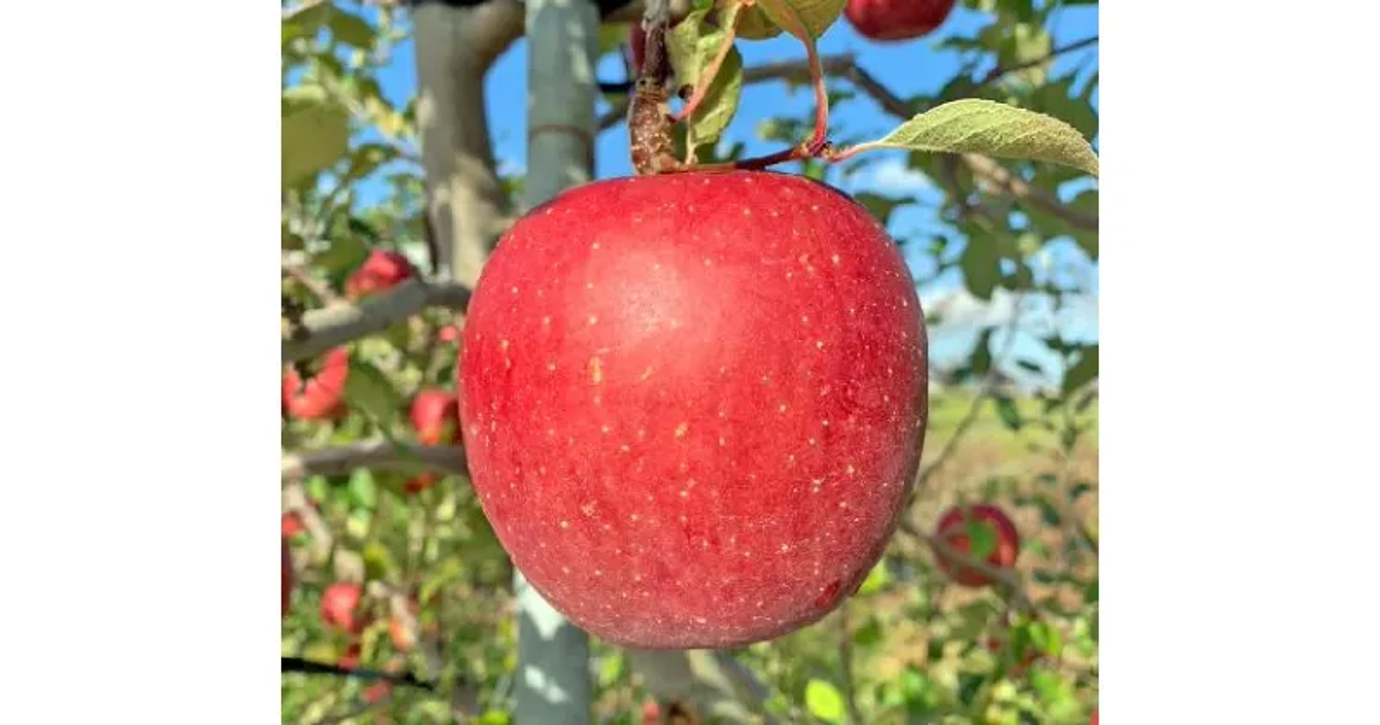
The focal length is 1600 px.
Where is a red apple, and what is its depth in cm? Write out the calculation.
Location: (696, 403)
Endpoints: (640, 644), (744, 171)
Span in the image = √((744 − 640)² + (644 − 171)²) = 484 px
Physical span ≈ 9.0 cm
Depth = focal length × physical span / span in the image = 1600 × 9.0 / 484 = 29.8 cm
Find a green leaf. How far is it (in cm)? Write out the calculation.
Location: (992, 133)
Endpoints: (856, 147), (1091, 145)
Span in the image = √((1091 − 856)² + (147 − 145)²) = 235 px
Physical span ≈ 4.2 cm
Depth = focal length × physical span / span in the image = 1600 × 4.2 / 235 = 28.6 cm
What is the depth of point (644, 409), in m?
0.29
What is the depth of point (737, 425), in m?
0.29
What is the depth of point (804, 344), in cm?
29.4
